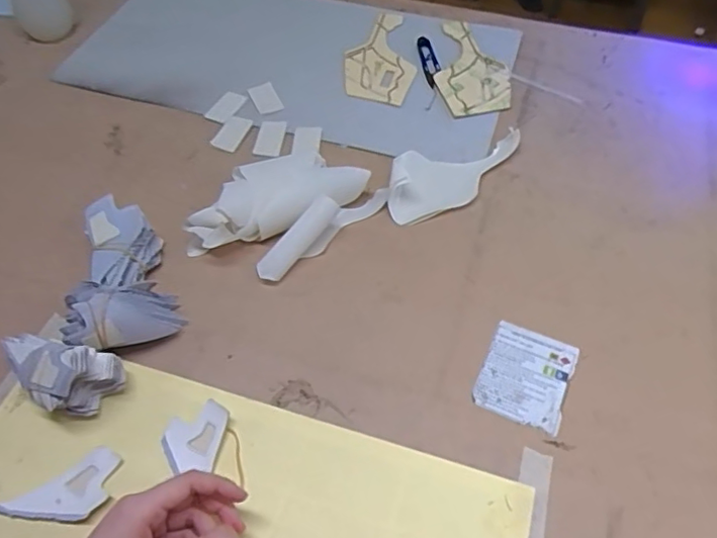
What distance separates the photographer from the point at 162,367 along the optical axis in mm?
517

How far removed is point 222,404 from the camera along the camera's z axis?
492 mm

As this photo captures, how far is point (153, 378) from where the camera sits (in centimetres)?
50.9

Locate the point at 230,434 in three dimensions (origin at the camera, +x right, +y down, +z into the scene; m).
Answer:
(-0.105, 0.136, 0.480)

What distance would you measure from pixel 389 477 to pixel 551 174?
0.378m

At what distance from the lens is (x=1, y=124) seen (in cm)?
70.2

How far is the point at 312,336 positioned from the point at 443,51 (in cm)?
45.5

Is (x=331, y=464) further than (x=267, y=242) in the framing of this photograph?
No

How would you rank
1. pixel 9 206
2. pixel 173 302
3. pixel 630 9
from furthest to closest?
pixel 630 9 > pixel 9 206 > pixel 173 302

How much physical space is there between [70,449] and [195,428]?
10.4cm

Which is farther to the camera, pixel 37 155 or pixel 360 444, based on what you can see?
pixel 37 155

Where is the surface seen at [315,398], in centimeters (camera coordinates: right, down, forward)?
(-3.7, 11.1, 49.9)

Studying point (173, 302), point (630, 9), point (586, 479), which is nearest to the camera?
point (586, 479)

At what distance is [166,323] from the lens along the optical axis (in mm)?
522

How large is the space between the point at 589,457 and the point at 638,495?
43mm

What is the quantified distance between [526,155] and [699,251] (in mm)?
203

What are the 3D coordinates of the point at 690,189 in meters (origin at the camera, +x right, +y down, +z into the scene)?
(0.363, -0.087, 0.640)

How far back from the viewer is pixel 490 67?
0.755m

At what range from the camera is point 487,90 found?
0.732m

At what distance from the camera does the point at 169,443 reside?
0.473 meters

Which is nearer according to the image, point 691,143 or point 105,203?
point 105,203

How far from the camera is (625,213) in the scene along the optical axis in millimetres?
619

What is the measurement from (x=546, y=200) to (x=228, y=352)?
0.367 m
